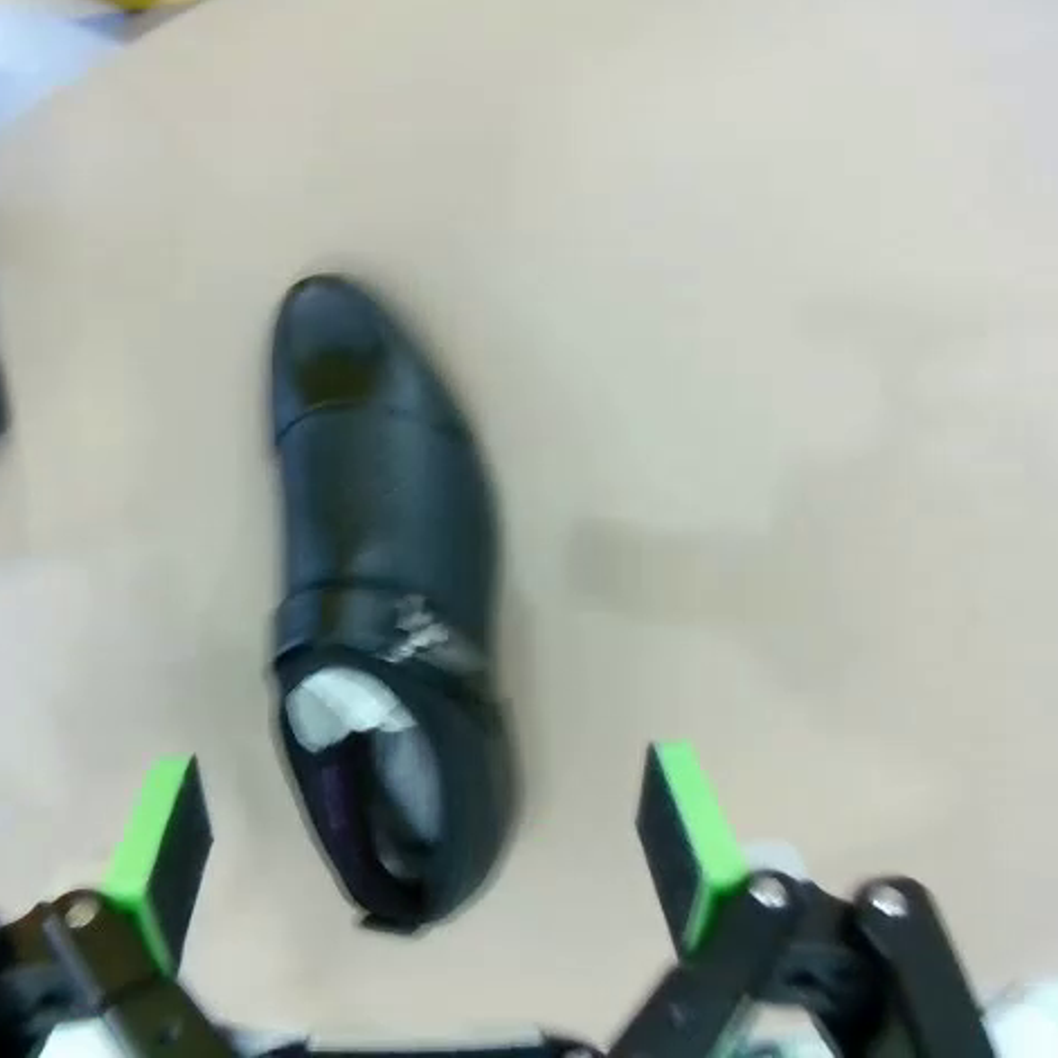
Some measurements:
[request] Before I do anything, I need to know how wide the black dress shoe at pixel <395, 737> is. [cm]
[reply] 8.5 centimetres
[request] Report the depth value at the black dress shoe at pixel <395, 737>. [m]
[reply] 0.299 metres
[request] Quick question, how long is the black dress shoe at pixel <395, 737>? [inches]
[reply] 10.4 inches
